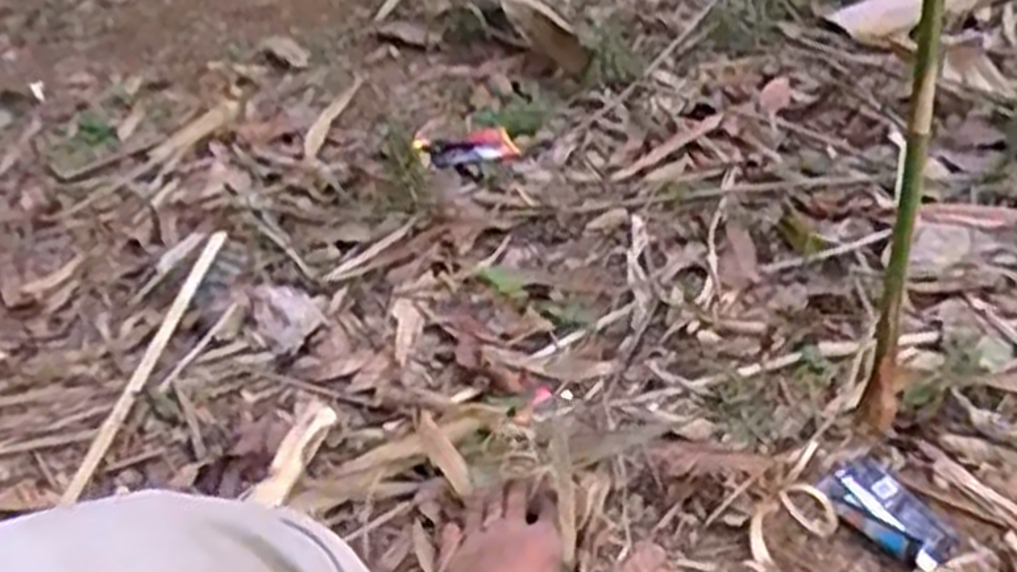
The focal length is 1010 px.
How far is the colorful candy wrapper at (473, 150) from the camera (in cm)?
127.6
